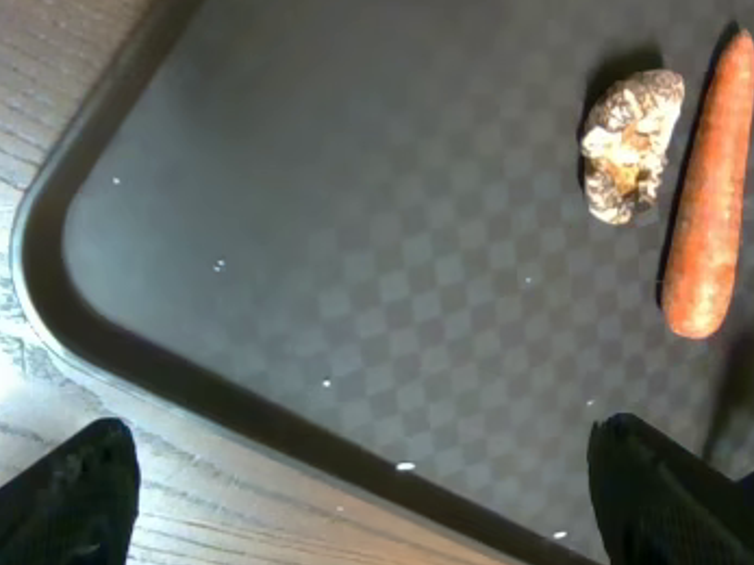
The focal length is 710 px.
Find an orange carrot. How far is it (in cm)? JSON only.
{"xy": [700, 268], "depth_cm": 32.4}
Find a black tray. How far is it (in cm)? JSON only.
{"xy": [313, 253], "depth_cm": 27.4}
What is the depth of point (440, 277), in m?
0.293
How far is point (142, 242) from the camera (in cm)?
25.3
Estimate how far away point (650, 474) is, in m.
0.078
